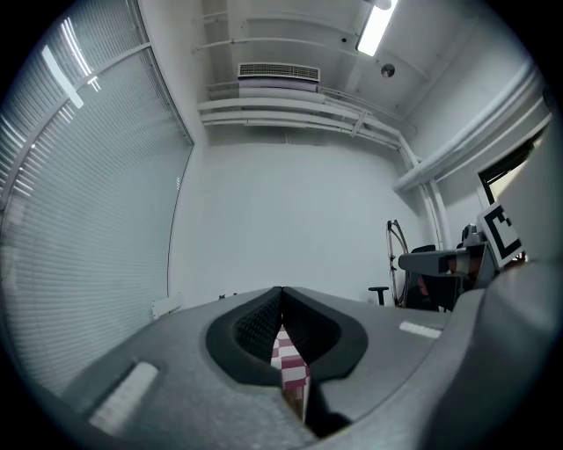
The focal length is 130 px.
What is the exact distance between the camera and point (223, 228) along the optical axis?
4.109ft

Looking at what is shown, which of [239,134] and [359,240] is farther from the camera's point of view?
[239,134]

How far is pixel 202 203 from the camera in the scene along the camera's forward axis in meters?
1.30

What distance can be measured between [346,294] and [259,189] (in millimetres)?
1428

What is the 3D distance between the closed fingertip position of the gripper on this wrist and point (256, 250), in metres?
1.16

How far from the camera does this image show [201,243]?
3.920ft

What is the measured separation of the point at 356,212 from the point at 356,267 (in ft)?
2.08

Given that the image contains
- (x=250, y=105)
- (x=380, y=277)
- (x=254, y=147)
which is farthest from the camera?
(x=254, y=147)

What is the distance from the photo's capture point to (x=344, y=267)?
4.115 feet

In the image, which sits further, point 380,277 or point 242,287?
point 380,277

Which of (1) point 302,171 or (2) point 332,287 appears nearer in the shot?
(2) point 332,287

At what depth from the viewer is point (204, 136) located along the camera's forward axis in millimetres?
1355

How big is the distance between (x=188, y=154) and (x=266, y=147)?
0.93 m

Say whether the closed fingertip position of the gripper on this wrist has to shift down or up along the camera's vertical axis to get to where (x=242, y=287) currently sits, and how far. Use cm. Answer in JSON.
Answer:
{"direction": "down", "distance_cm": 52.7}

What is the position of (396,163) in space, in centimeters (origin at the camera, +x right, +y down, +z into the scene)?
(205.3, -108.5, 179.4)

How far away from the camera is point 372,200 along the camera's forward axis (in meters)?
1.51

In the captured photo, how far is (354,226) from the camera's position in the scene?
4.543ft

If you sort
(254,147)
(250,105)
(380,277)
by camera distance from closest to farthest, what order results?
1. (250,105)
2. (380,277)
3. (254,147)

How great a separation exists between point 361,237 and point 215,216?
159.0cm

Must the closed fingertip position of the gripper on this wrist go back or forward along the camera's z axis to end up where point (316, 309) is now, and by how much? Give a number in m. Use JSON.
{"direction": "back", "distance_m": 0.046}

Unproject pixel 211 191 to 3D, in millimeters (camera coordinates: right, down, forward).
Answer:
(-758, -372, 1345)

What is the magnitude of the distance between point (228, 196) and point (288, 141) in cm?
108.9

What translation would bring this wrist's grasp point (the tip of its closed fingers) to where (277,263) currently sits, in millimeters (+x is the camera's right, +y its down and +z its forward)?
(-36, 307, 1106)

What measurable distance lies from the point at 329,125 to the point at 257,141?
966 millimetres

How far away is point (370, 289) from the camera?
3.469 feet

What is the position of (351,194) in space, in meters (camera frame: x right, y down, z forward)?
(0.866, -0.370, 1.492)

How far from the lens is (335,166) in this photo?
1584mm
